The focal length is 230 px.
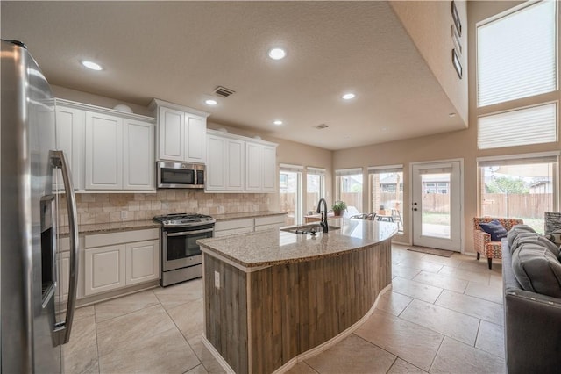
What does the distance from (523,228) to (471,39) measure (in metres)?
4.17

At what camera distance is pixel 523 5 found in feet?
14.3

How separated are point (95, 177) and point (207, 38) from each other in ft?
7.46

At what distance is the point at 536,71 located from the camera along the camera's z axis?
13.8 feet

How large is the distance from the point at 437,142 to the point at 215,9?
5328mm

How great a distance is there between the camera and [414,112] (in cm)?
383

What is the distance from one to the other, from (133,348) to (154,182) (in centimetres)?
212

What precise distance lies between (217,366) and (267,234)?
3.69ft

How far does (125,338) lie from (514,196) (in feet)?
21.1

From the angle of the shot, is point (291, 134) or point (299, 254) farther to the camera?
point (291, 134)

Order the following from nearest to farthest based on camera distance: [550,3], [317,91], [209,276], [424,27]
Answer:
1. [209,276]
2. [424,27]
3. [317,91]
4. [550,3]

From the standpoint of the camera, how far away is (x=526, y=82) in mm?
4277

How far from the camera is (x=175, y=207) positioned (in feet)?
12.7

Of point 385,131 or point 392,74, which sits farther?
point 385,131

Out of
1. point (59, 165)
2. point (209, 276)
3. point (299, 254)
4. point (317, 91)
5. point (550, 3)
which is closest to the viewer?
point (59, 165)

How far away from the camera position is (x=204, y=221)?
3498 mm

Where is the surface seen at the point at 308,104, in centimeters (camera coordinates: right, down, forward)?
(43, -125, 351)

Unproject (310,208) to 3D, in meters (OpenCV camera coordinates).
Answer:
(0.85, 0.60, 6.49)

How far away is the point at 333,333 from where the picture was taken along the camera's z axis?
204cm

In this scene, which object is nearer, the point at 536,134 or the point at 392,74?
the point at 392,74

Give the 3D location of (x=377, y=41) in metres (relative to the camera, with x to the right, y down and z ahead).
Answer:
(0.86, -1.28, 2.04)

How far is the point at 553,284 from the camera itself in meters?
1.47

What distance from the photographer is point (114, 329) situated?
2271mm
